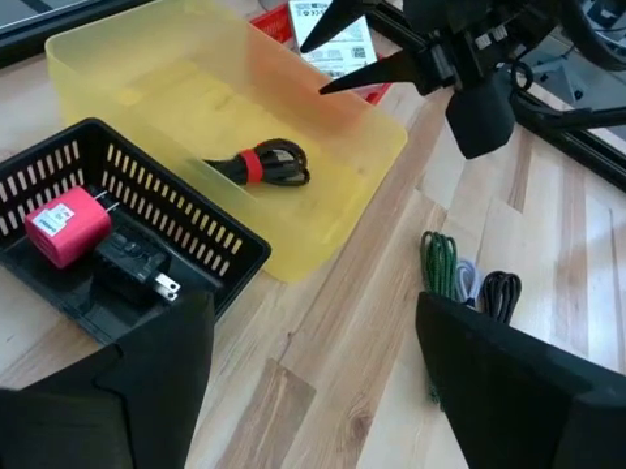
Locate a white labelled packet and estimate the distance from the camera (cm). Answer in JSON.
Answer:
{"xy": [333, 31], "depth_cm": 27.5}

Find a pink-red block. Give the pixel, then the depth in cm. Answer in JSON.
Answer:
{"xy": [67, 224], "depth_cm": 24.6}

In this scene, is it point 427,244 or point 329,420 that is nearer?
point 329,420

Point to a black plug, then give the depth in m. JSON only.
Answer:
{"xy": [132, 266], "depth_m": 0.250}

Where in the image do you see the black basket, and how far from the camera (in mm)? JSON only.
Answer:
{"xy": [4, 196], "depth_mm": 236}

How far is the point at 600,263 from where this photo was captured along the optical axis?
531 millimetres

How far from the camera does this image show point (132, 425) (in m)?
0.060

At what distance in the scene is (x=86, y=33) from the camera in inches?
12.14

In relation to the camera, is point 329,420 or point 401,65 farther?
point 329,420

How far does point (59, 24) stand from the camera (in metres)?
0.366

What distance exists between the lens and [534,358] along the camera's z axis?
71 millimetres

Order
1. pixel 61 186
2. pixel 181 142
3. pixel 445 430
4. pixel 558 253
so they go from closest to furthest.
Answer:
1. pixel 61 186
2. pixel 445 430
3. pixel 181 142
4. pixel 558 253

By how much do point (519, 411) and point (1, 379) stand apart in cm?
25.6

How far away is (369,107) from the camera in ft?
1.310

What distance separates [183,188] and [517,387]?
0.797ft

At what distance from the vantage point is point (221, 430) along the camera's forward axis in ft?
0.817

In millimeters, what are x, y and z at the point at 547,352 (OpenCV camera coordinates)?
(39, 20, 74)

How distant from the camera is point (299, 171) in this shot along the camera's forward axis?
0.383 m

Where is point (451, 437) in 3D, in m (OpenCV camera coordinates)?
(0.100, 0.147, 0.311)

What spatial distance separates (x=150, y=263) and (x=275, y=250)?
8.7cm

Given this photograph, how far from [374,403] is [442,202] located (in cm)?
25.2
